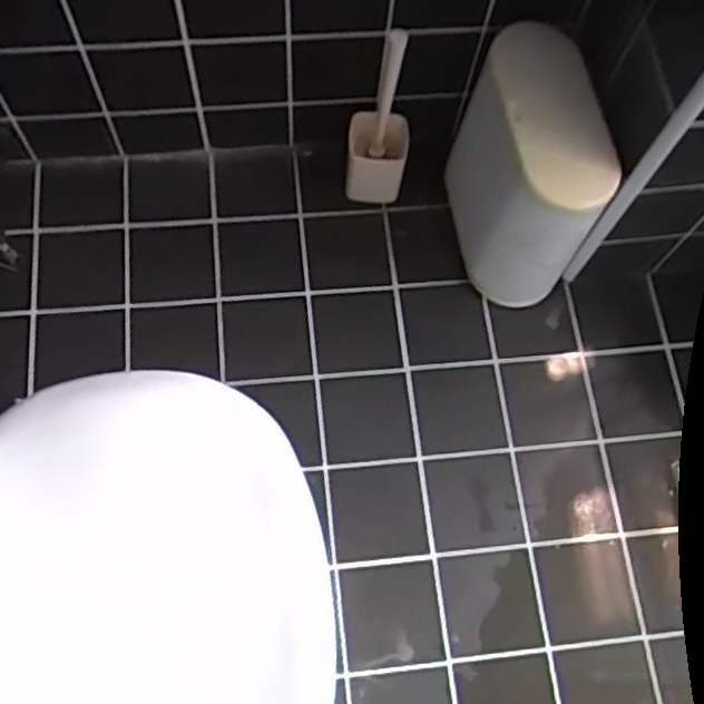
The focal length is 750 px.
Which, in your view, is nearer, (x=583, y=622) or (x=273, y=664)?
(x=273, y=664)

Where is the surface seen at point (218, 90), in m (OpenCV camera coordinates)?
(-0.216, -0.425, 1.222)

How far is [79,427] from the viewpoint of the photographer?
0.76 meters

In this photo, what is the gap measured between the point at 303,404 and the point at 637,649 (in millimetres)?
620

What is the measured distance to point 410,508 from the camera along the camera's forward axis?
1153 millimetres

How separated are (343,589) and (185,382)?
510 mm

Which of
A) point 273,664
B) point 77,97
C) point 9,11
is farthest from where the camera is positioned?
point 77,97

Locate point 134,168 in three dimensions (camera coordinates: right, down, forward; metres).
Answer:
(-0.389, -0.328, 1.343)

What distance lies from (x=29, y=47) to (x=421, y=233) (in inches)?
26.59

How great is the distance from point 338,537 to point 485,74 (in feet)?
2.45

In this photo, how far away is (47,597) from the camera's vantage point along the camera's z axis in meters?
0.74

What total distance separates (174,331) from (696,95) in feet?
2.76

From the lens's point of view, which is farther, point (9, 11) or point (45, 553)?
point (9, 11)

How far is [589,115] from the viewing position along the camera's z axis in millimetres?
1036

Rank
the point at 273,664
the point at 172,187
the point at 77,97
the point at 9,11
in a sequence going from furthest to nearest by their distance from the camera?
the point at 172,187 > the point at 77,97 > the point at 9,11 > the point at 273,664

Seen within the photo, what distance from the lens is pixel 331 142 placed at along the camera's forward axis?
53.22 inches

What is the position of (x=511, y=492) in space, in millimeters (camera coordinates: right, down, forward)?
(246, 217, 1158)

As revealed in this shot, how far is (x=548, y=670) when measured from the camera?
1.09 meters

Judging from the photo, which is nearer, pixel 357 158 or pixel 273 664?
pixel 273 664

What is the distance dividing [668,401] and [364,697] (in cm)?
67.6

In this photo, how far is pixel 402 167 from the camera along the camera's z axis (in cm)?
125.9

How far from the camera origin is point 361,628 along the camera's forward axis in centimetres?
110.7

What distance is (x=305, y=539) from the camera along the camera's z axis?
0.76 metres
